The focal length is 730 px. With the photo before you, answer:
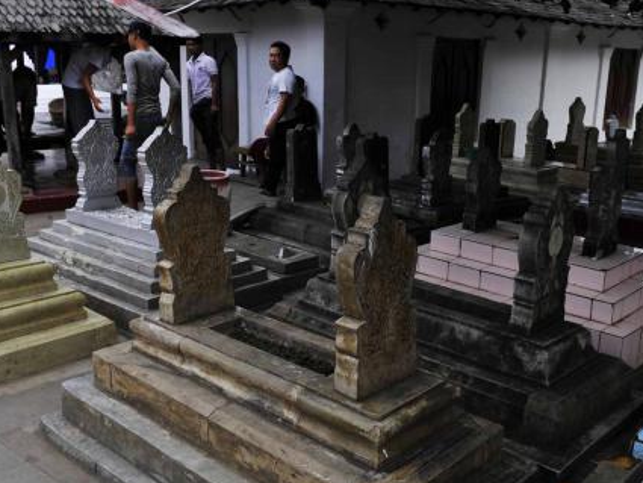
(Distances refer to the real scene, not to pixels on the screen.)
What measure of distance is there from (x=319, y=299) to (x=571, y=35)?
11002 millimetres

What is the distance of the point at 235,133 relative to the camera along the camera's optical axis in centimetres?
1280

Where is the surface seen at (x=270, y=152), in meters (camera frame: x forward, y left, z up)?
(9.39, 0.65, 1.14)

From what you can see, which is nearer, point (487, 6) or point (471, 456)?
point (471, 456)

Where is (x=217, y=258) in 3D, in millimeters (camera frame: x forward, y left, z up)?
(4589, 652, -105)

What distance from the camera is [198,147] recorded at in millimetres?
13534

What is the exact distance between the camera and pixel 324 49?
1028 cm

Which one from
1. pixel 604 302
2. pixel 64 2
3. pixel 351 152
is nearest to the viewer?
pixel 604 302

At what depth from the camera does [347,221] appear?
20.9 feet

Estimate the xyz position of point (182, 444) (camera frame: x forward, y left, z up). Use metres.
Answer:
(3.95, 0.75, -1.10)

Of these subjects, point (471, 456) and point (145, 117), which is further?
point (145, 117)

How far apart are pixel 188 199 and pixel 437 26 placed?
8724 mm

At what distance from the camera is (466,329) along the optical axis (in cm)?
507

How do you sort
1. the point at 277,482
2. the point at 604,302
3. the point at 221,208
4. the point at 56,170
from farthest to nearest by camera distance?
the point at 56,170
the point at 604,302
the point at 221,208
the point at 277,482

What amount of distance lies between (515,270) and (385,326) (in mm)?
2782

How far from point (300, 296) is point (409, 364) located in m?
3.02

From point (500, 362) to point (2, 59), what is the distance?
834 centimetres

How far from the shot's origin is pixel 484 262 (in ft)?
20.2

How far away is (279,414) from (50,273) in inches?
113

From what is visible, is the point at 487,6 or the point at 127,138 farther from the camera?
the point at 487,6

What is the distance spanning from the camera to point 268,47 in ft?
37.0

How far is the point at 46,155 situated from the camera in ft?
47.4

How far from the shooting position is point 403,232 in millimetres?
3533
